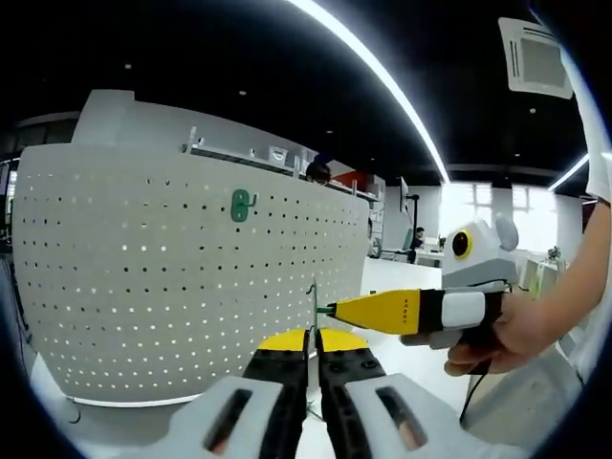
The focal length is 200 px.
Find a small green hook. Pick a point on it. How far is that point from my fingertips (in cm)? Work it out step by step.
Where the fingertips would meet: pixel (305, 312), depth ~ 12.4 cm
Small green hook: pixel (243, 205), depth ~ 26.6 cm
Forward = object depth - fingertip depth = 26.6 - 12.4 = 14.2 cm
Right of the fingertips ~ -8.8 cm
Down from the fingertips ~ -9.0 cm
Distance = sqrt(forward**2 + right**2 + down**2) = sqrt(14.2**2 + (-8.8)**2 + (-9.0)**2) = 19.0 cm
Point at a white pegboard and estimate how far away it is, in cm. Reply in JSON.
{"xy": [191, 277], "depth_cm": 22.2}
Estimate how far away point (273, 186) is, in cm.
29.8
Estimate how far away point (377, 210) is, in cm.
464.0
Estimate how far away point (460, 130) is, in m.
2.415
